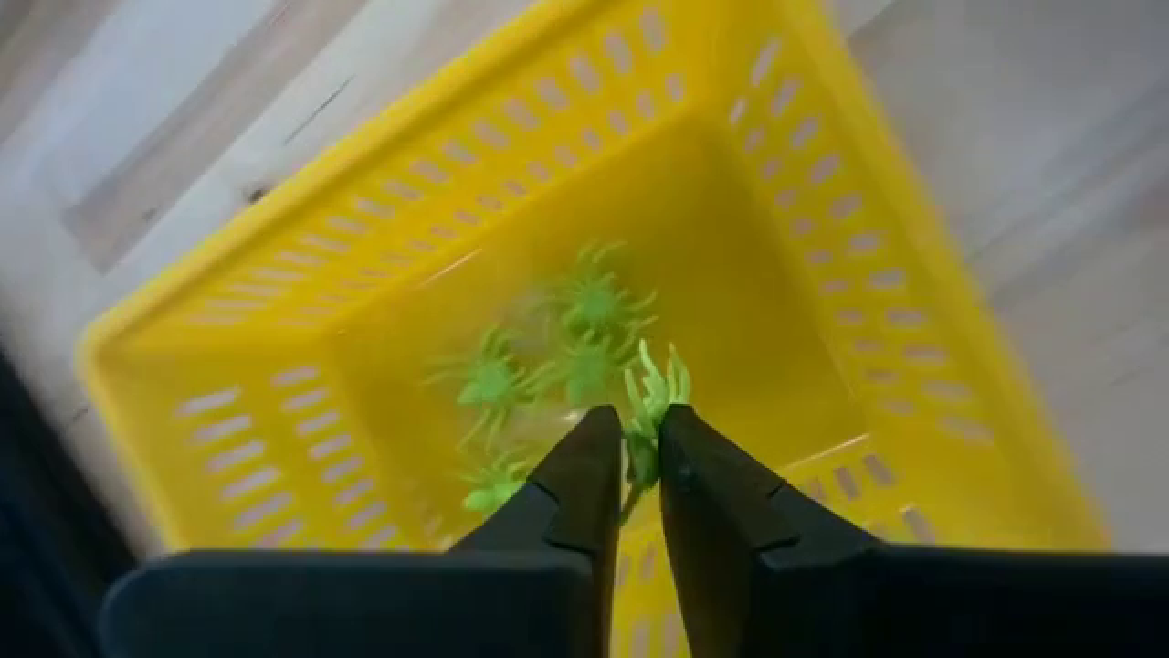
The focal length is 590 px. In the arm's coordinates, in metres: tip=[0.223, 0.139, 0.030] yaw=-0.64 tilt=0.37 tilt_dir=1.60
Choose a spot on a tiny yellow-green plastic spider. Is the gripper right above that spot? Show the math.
Tiny yellow-green plastic spider: pixel (594, 304)
Where the gripper would land: (667, 400)
Gap right in the image ~ -0.017 m
Gap up in the image ~ 0.023 m
Image right, in the arm's axes = (cos(yaw), sin(yaw)) = (cos(-0.64), sin(-0.64)) = (0.802, -0.597)
Image up, in the arm's axes = (-sin(yaw), cos(yaw)) = (0.597, 0.802)
Move = gap right * image right + gap up * image up = -0.017 * (0.802, -0.597) + 0.023 * (0.597, 0.802) = (0.000, 0.029) m
New position = tip + move = (0.223, 0.139) + (0.000, 0.029) = (0.223, 0.168) m
Length of the move = sqrt(0.000**2 + 0.029**2) = 0.029 m
Lined up (within 0.02 m)? 0.029 >= 0.02, so no
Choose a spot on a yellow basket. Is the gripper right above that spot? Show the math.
Yellow basket: pixel (660, 125)
Where the gripper would land: (667, 400)
Gap right in the image ~ -0.001 m
Gap up in the image ~ 0.065 m
Image right, in the arm's axes = (cos(yaw), sin(yaw)) = (cos(-0.64), sin(-0.64)) = (0.802, -0.597)
Image up, in the arm's axes = (-sin(yaw), cos(yaw)) = (0.597, 0.802)
Move = gap right * image right + gap up * image up = -0.001 * (0.802, -0.597) + 0.065 * (0.597, 0.802) = (0.038, 0.053) m
New position = tip + move = (0.223, 0.139) + (0.038, 0.053) = (0.261, 0.192) m
Length of the move = sqrt(0.038**2 + 0.053**2) = 0.065 m
Lined up (within 0.02 m)? 0.065 >= 0.02, so no
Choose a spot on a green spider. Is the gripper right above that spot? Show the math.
Green spider: pixel (501, 386)
Where the gripper would land: (667, 400)
Gap right in the image ~ -0.043 m
Gap up in the image ~ 0.002 m
Image right, in the arm's axes = (cos(yaw), sin(yaw)) = (cos(-0.64), sin(-0.64)) = (0.802, -0.597)
Image up, in the arm's axes = (-sin(yaw), cos(yaw)) = (0.597, 0.802)
Move = gap right * image right + gap up * image up = -0.043 * (0.802, -0.597) + 0.002 * (0.597, 0.802) = (-0.033, 0.027) m
New position = tip + move = (0.223, 0.139) + (-0.033, 0.027) = (0.190, 0.166) m
Length of the move = sqrt((-0.033)**2 + 0.027**2) = 0.043 m
Lined up (within 0.02 m)? 0.043 >= 0.02, so no
